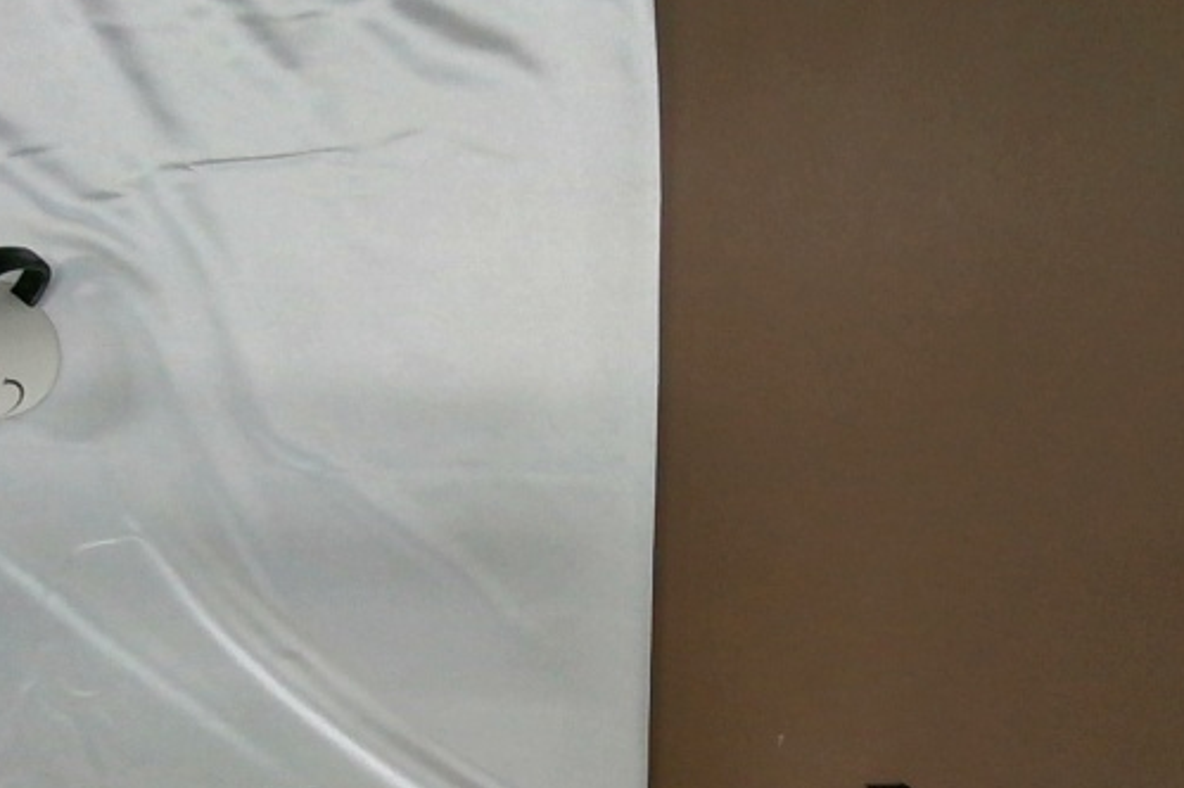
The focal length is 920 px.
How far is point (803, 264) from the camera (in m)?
0.577
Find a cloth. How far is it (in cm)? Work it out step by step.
Pixel: (312, 532)
Opposite edges: (41, 408), (653, 408)
Apparent size = 653 − 41 = 612 px
Physical size ≈ 40.4 cm
Distance = focal length × physical size ÷ apparent size = 920 × 40.4 ÷ 612 = 60.7 cm
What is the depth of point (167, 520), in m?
0.615
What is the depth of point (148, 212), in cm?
57.2
